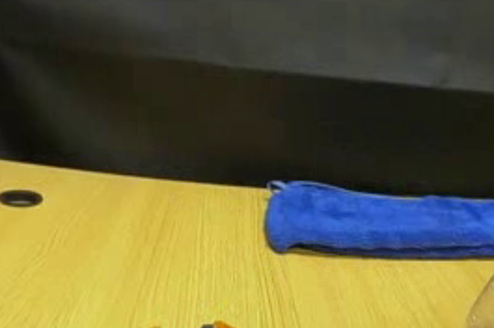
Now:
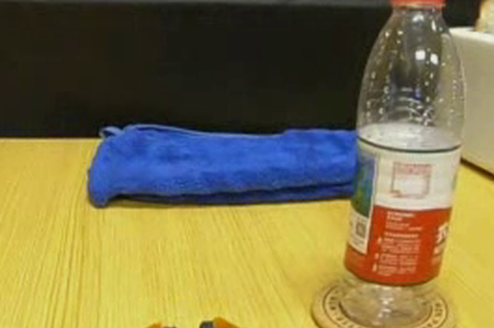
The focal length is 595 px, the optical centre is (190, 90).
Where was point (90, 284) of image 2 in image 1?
[288, 321]
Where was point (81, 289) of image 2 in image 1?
[281, 326]
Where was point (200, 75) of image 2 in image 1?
[360, 141]
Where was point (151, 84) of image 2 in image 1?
[316, 145]
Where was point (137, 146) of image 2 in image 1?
[305, 201]
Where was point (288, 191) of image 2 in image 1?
[435, 250]
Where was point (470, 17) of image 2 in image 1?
out of view
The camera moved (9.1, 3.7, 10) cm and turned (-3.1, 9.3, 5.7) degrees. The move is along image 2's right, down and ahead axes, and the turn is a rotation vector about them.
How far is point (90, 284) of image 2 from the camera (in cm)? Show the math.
In image 1: (288, 321)
Lens distortion: too large to triangulate
Depth ≈ 37.0 cm
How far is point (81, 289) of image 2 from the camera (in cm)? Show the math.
In image 1: (281, 326)
Lens distortion: too large to triangulate
Depth ≈ 36.2 cm
